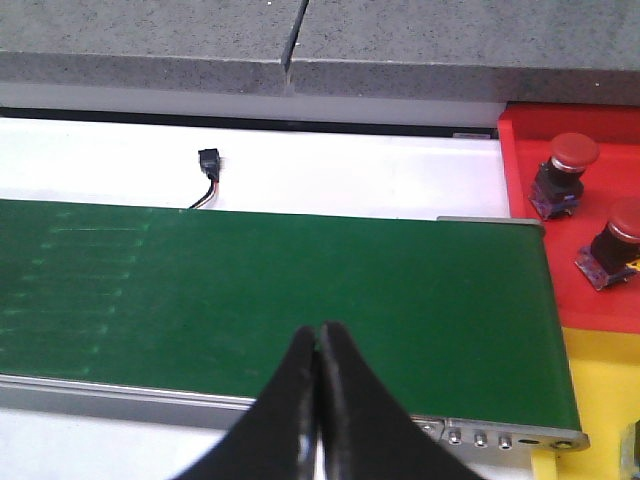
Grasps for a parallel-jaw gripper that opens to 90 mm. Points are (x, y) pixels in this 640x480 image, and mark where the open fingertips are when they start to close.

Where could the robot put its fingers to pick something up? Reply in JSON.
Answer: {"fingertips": [[529, 161], [600, 183]]}

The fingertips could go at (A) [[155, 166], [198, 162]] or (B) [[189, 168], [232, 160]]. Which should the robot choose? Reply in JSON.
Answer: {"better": "B", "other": "finger_hits_object"}

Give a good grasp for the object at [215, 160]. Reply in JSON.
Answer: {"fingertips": [[183, 174], [239, 161]]}

